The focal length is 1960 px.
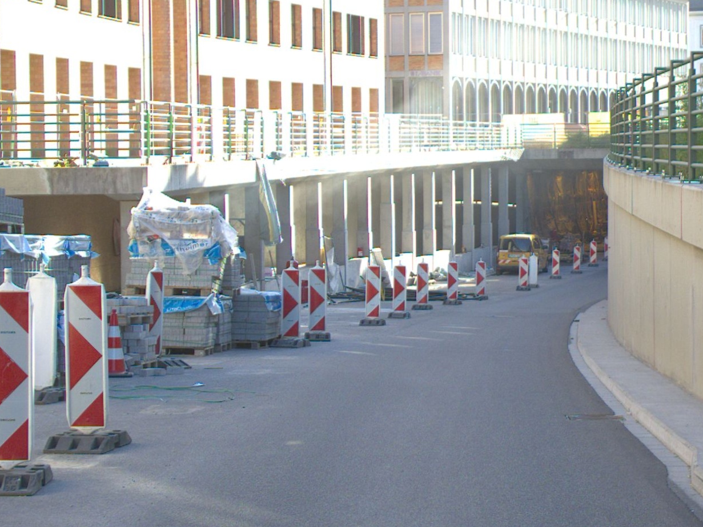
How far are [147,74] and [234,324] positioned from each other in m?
48.9

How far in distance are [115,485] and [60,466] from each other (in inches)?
49.3

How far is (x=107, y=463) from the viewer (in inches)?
536

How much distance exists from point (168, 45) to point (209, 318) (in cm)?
5067

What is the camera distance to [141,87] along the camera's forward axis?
73.2 meters

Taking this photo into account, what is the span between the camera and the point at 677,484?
12.1 metres

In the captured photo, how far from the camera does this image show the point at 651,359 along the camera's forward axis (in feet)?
78.9

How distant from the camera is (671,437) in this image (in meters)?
15.0

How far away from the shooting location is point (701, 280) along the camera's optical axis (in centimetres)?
1819

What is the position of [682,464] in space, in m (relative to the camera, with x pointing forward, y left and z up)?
(13.21, -2.24, -1.35)

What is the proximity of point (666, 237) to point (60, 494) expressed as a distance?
12.0 meters

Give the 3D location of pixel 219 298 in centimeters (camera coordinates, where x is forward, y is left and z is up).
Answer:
(2657, 179, -48)

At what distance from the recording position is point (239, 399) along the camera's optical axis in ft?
62.8

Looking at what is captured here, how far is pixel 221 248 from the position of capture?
1070 inches

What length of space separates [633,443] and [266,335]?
1456 cm

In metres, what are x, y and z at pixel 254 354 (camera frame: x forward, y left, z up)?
(27.00, 1.34, -1.25)

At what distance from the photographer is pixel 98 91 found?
67635mm

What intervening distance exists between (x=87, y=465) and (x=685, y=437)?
427 centimetres
